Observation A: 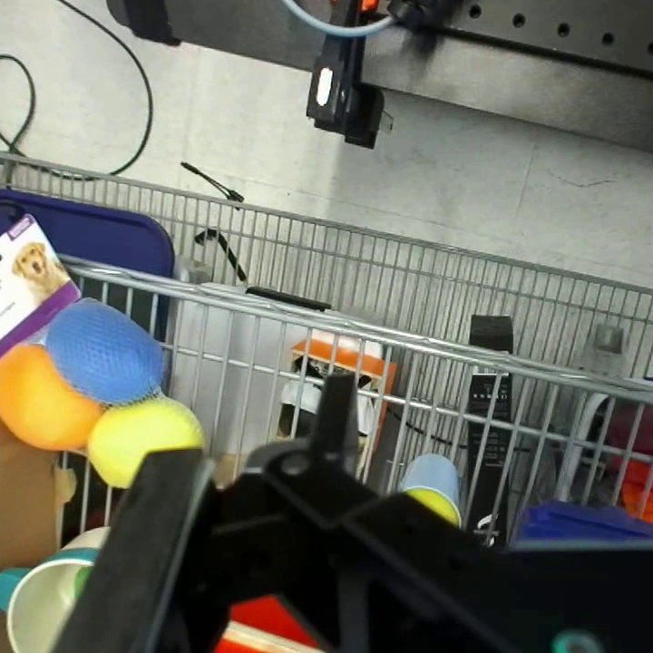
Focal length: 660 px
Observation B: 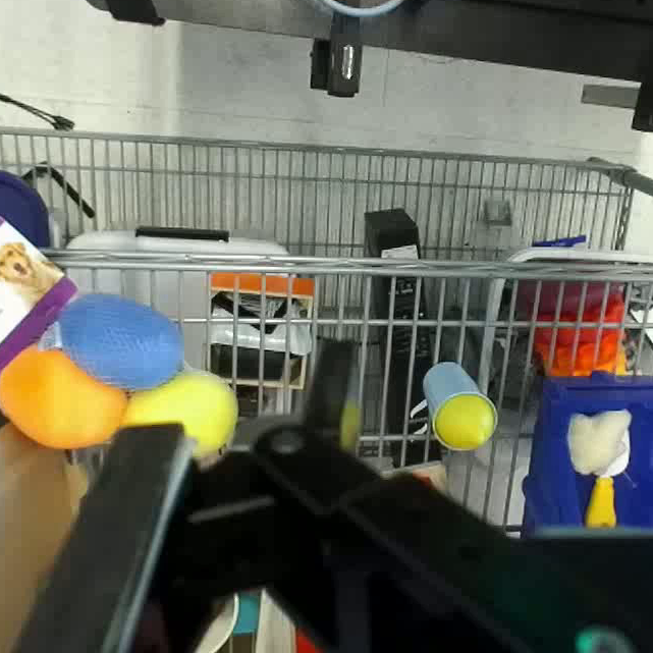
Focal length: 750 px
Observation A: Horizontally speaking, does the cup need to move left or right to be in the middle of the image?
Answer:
right
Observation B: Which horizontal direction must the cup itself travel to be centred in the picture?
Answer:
left
